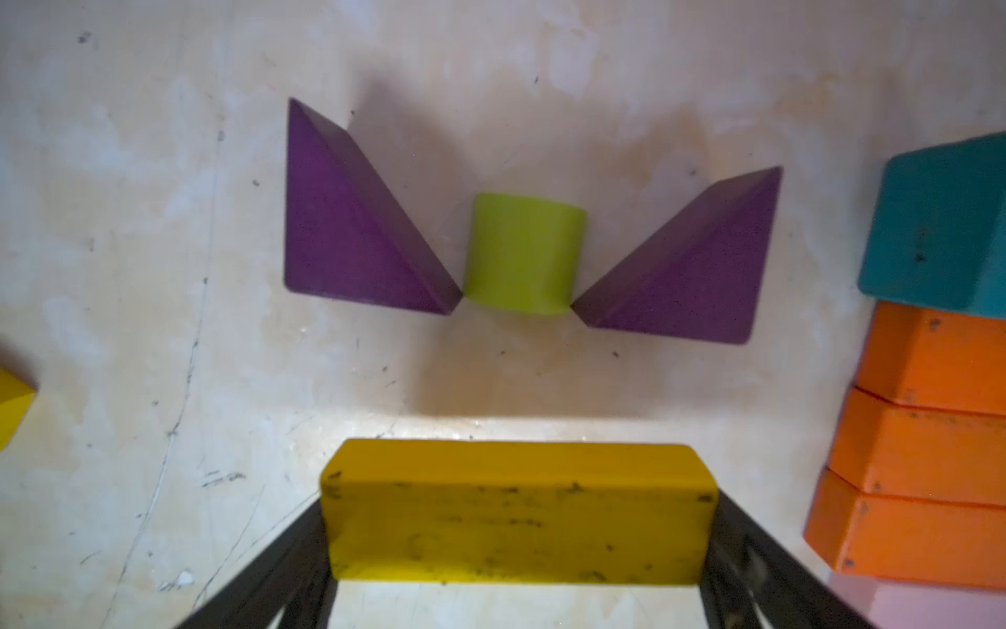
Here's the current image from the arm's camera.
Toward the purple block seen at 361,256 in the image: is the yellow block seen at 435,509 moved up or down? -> Up
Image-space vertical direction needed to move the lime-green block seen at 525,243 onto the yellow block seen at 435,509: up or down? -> Down
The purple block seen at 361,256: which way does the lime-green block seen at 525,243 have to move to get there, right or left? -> Left
